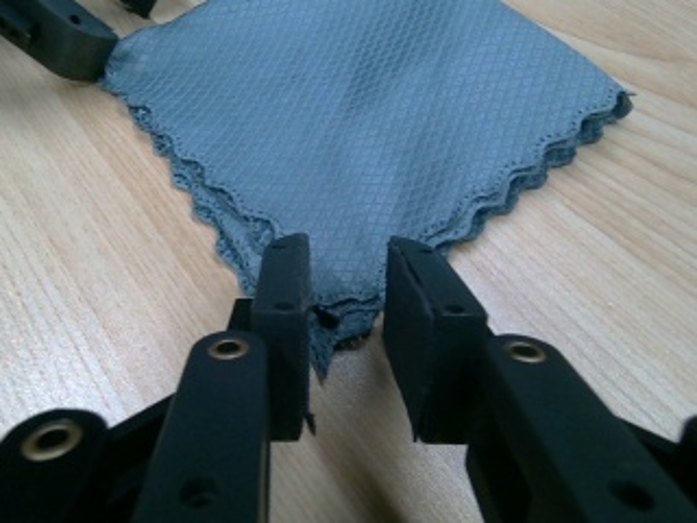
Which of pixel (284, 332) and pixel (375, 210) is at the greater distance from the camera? pixel (375, 210)
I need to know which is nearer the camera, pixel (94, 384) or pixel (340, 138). pixel (94, 384)
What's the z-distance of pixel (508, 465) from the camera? 2.6 inches
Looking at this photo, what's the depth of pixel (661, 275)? 4.9 inches
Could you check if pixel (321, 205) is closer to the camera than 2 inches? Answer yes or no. no
